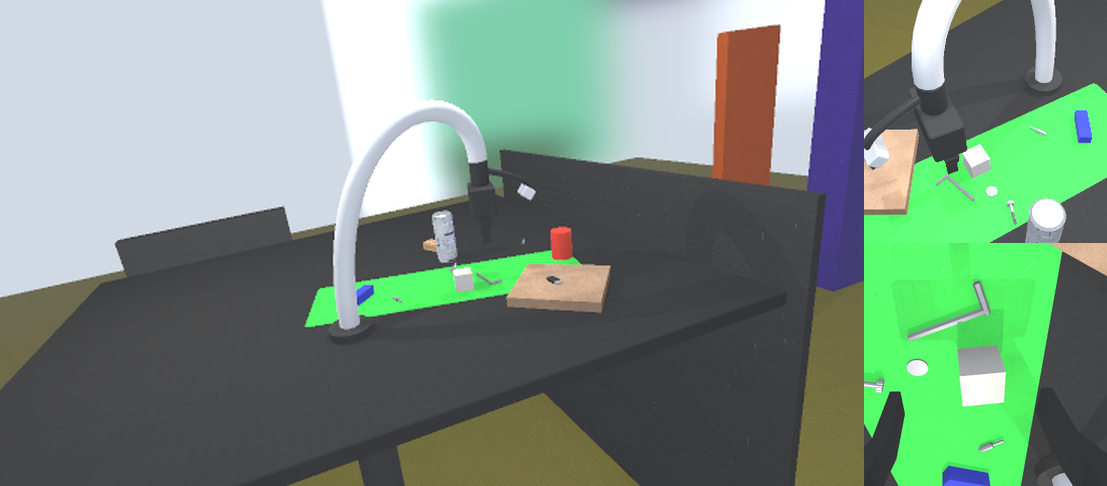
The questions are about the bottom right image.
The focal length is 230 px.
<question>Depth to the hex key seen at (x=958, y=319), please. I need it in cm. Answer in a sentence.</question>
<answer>The hex key seen at (x=958, y=319) appears at a camera distance of 20.4 cm.</answer>
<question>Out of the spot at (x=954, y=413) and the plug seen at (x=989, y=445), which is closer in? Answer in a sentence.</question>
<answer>When the spot at (x=954, y=413) and the plug seen at (x=989, y=445) are compared by distance to the camera, the closer is the spot at (x=954, y=413).</answer>
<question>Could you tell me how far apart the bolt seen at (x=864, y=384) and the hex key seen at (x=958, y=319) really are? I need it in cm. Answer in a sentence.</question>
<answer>The hex key seen at (x=958, y=319) lies at a distance from the bolt seen at (x=864, y=384) of about 12.3 cm.</answer>
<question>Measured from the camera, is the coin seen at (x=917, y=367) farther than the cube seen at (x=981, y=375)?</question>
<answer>Yes</answer>
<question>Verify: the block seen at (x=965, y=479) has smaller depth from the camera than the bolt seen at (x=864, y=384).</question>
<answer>No</answer>
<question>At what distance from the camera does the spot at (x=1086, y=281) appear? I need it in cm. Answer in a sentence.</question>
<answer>In camera coordinates, the spot at (x=1086, y=281) has a depth of 20.6 cm.</answer>
